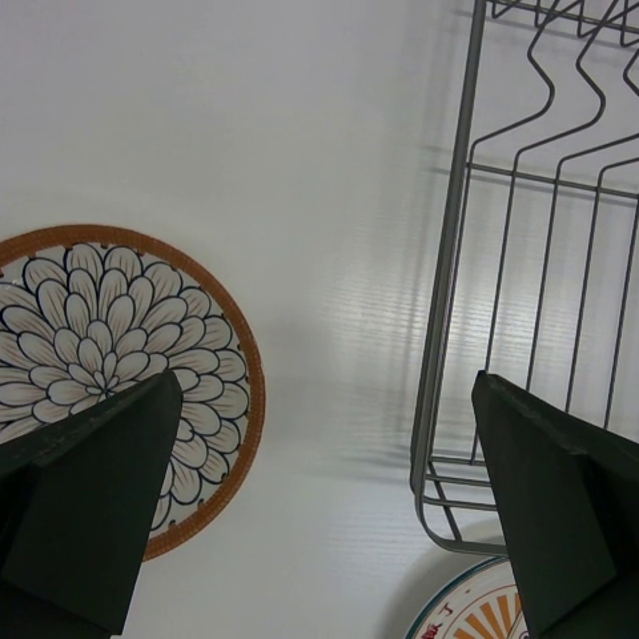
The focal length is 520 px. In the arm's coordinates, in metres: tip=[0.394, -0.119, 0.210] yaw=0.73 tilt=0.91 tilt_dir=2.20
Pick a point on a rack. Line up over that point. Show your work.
Rack: pixel (595, 289)
Spot straight below the gripper: (295, 356)
Error right in the image ≈ 0.212 m
Error up in the image ≈ 0.045 m
Image right, in the arm's axes = (cos(yaw), sin(yaw)) = (cos(0.73), sin(0.73)) = (0.745, 0.667)
Image up, in the arm's axes = (-sin(yaw), cos(yaw)) = (-0.667, 0.745)
Move = error right * image right + error up * image up = 0.212 * (0.745, 0.667) + 0.045 * (-0.667, 0.745) = (0.128, 0.175) m
New position = tip + move = (0.394, -0.119) + (0.128, 0.175) = (0.522, 0.056) m
Length of the move = sqrt(0.128^2 + 0.175^2) = 0.217 m
Lined up to begin with (within 0.02 m)? 0.217 >= 0.02, so no
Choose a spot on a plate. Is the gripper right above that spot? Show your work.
Plate: pixel (63, 316)
Spot straight below the gripper: (295, 356)
Error right in the image ≈ -0.143 m
Error up in the image ≈ 0.026 m
Image right, in the arm's axes = (cos(yaw), sin(yaw)) = (cos(0.73), sin(0.73)) = (0.745, 0.667)
Image up, in the arm's axes = (-sin(yaw), cos(yaw)) = (-0.667, 0.745)
Move = error right * image right + error up * image up = -0.143 * (0.745, 0.667) + 0.026 * (-0.667, 0.745) = (-0.124, -0.076) m
New position = tip + move = (0.394, -0.119) + (-0.124, -0.076) = (0.270, -0.195) m
Length of the move = sqrt((-0.124)^2 + (-0.076)^2) = 0.145 m
Lined up (within 0.02 m)? 0.145 >= 0.02, so no
